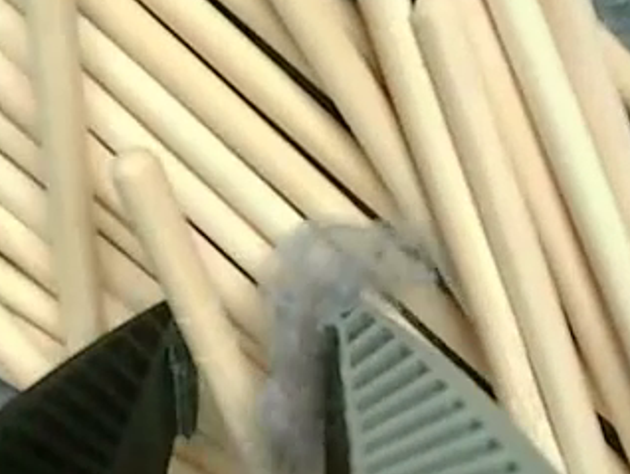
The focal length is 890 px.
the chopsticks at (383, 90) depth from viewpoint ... 0.11 metres
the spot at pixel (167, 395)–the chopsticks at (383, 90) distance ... 0.05 metres
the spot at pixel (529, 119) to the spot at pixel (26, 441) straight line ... 0.07 metres
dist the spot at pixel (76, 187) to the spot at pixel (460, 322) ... 0.06 metres
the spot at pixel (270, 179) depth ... 0.12 metres
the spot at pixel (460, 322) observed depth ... 0.13 metres
